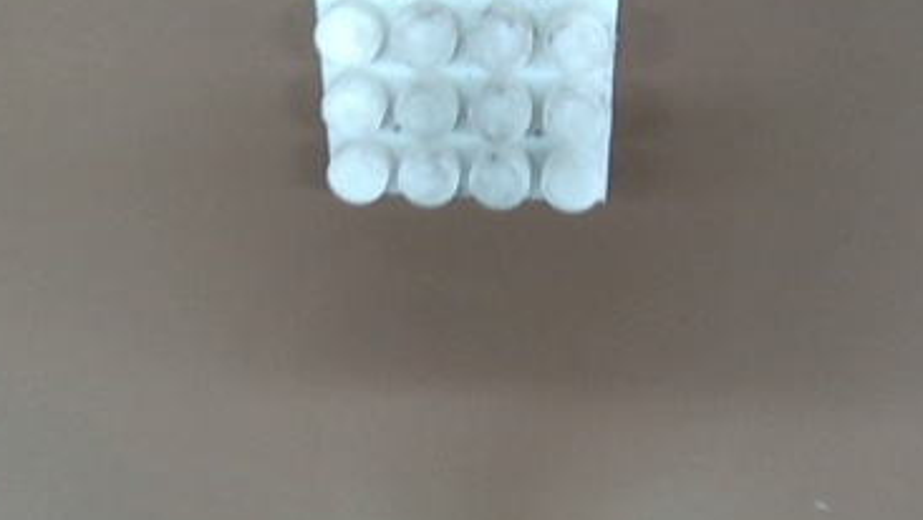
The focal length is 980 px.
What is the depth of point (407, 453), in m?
0.544
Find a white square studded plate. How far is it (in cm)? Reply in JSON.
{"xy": [467, 26], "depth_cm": 40.3}
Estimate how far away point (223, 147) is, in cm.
46.1
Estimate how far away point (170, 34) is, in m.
0.436
